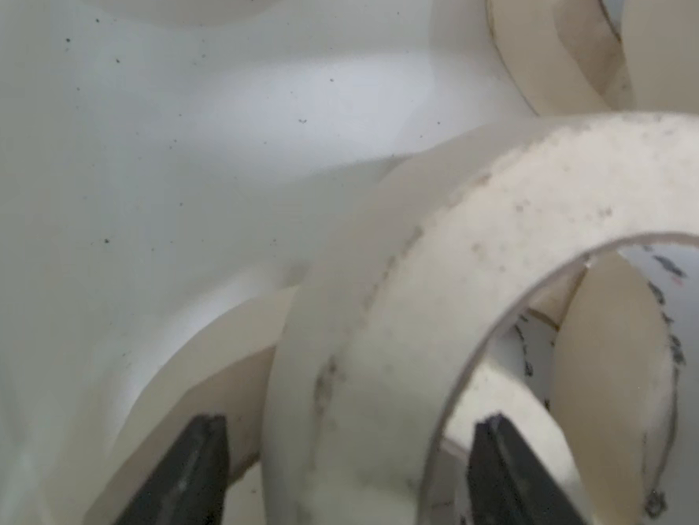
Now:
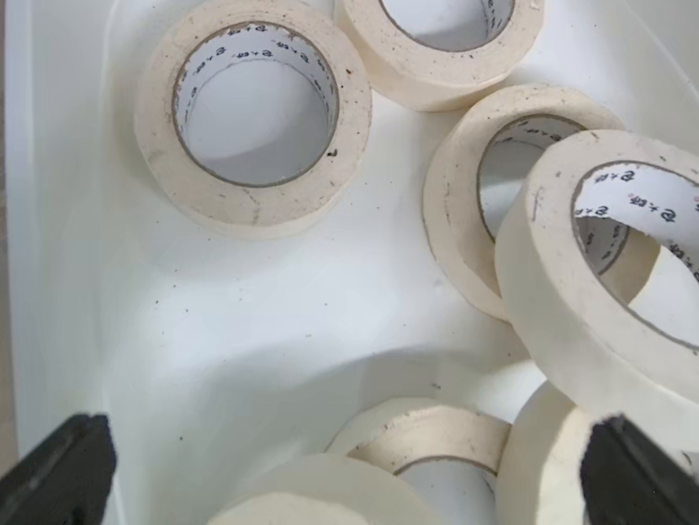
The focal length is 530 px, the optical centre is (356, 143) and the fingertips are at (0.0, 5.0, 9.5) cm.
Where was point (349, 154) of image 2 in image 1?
out of view
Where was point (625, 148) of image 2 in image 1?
out of view
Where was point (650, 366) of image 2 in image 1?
out of view
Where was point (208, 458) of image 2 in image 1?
[143, 274]
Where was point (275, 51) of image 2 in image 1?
out of view
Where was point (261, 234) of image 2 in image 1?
out of view
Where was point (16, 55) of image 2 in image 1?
out of view
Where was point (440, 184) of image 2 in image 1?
out of view
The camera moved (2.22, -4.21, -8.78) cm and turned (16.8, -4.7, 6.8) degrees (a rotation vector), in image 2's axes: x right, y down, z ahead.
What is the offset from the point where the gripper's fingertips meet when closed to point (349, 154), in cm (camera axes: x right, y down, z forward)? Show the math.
Same point in image 1: out of view, so can't triangulate
Depth ≈ 24.9 cm
Right of the camera = (x - centre x) × depth / focal length = (349 - 356) × 24.9 / 530 = -0.3 cm
Down from the camera = (y - centre y) × depth / focal length = (154 - 143) × 24.9 / 530 = 0.5 cm
From the fingertips = (right, down, depth) - fingertips = (-0.3, 0.5, 24.9) - (0.0, 5.0, 9.5) = (-0.3, -4.5, 15.4) cm
Is that point where the fingertips would close? no
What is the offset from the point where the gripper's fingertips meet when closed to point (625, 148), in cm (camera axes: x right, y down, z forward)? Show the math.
Same point in image 1: out of view, so can't triangulate
Depth ≈ 23.0 cm
Right of the camera = (x - centre x) × depth / focal length = (625 - 356) × 23.0 / 530 = 11.7 cm
Down from the camera = (y - centre y) × depth / focal length = (148 - 143) × 23.0 / 530 = 0.2 cm
From the fingertips = (right, down, depth) - fingertips = (11.7, 0.2, 23.0) - (0.0, 5.0, 9.5) = (11.7, -4.8, 13.5) cm
Is that point where the fingertips would close? no
